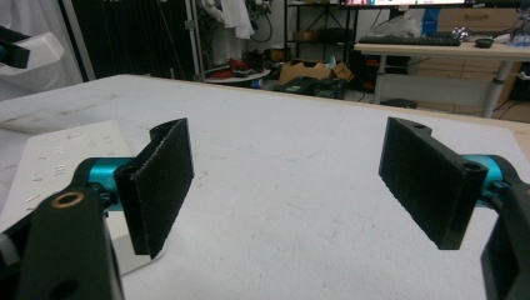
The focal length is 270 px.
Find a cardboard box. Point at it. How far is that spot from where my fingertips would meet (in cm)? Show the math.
Where the fingertips would meet: at (286, 165), depth ≈ 11.2 cm
Cardboard box: at (300, 68), depth ≈ 249.6 cm
Forward = object depth - fingertip depth = 249.6 - 11.2 = 238.4 cm
Right of the fingertips ≈ 32.2 cm
Down from the fingertips ≈ -75.4 cm
Straight-line distance = √(forward² + right² + down²) = √(238.4² + 32.2² + (-75.4)²) = 252.1 cm
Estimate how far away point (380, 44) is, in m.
1.310
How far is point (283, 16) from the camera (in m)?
3.144
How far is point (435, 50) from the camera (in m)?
1.146
